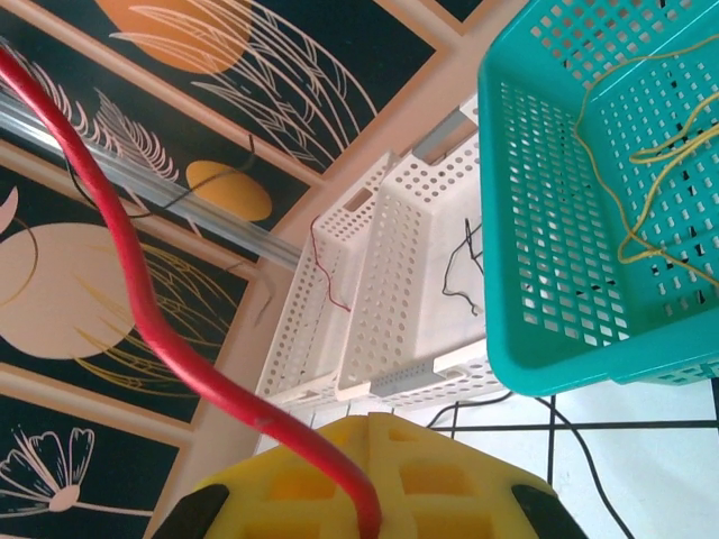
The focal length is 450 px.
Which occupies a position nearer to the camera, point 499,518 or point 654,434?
point 499,518

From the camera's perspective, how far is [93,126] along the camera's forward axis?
2.623 ft

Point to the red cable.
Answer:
(135, 303)

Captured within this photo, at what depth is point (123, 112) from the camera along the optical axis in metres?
0.75

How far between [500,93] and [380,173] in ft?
0.95

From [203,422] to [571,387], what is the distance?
30.50 inches

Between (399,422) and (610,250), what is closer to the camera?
(399,422)

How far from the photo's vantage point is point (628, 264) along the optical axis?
11.74 inches

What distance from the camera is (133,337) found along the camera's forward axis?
80.7 cm

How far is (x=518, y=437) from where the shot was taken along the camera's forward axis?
32.2 centimetres

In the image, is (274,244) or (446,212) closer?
(446,212)

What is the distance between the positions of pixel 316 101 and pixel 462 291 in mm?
361

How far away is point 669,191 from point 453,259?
0.23 m

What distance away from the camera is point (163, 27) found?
0.59 meters

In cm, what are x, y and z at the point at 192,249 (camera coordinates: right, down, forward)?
(-34.4, -5.0, 91.5)

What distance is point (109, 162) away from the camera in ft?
2.81

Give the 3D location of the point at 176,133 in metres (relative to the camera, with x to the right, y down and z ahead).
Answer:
(-0.316, -0.244, 0.764)

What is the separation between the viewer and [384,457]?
0.233 ft
